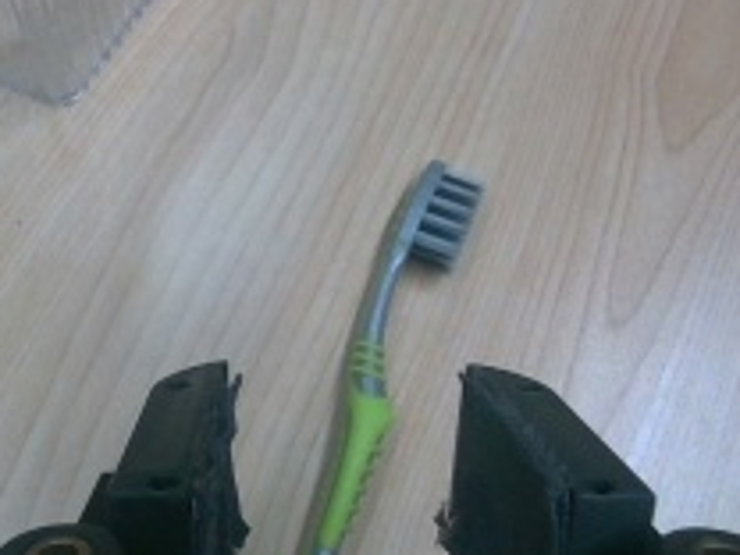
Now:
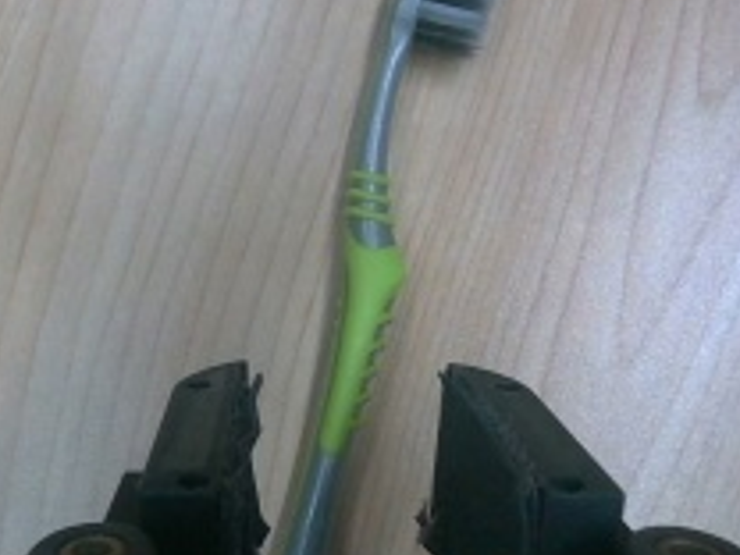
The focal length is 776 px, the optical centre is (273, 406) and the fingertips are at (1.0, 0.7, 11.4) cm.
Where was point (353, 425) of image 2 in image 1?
[346, 528]
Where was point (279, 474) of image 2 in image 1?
out of view
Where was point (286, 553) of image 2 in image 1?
out of view
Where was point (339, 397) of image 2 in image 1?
[337, 505]
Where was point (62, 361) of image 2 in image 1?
[108, 458]
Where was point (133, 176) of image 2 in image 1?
[185, 326]
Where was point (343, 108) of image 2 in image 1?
[351, 297]
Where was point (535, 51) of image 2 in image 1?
[493, 276]
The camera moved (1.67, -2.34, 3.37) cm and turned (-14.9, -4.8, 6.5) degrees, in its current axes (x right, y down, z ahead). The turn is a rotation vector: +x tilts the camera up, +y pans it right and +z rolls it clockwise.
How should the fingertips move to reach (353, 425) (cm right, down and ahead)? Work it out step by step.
Match in image 1: (346, 528)
Lens distortion: small
With the camera's turn undone = (346, 528) rotated by (14.9, 4.8, -6.5) degrees = (414, 313)
Shift in y = 313 - 425 = -112 px
Pixels from centre = 313 - 406 = -93 px
Depth = (focal length * move down - pixels from centre * move ahead) / shift = (776 * (-2.34) - (-93) * 3.37) / (-112) = (-1815.84 - (-313.41)) / (-112) = -1502.43 / (-112) = 13.4 cm
Right of the camera = (x - centre x) * depth / focal length = (353 - 273) * 13.4 / 776 = 1.4 cm
Down from the camera = (y - centre y) * depth / focal length = (425 - 406) * 13.4 / 776 = 0.3 cm
From the fingertips = (right, down, depth) - fingertips = (1.4, 0.3, 13.4) - (1.0, 0.7, 11.4) = (0.4, -0.4, 2.0) cm
If I closed now, would that point be between the fingertips? no
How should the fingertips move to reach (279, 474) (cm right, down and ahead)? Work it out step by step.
Match in image 1: out of view, so can't triangulate
Estimated depth: about 14.5 cm
Right of the camera = (x - centre x) * depth / focal length = (279 - 273) * 14.5 / 776 = 0.1 cm
Down from the camera = (y - centre y) * depth / focal length = (474 - 406) * 14.5 / 776 = 1.3 cm
From the fingertips = (right, down, depth) - fingertips = (0.1, 1.3, 14.5) - (1.0, 0.7, 11.4) = (-0.9, 0.6, 3.1) cm
If I closed now, would that point be between the fingertips? no
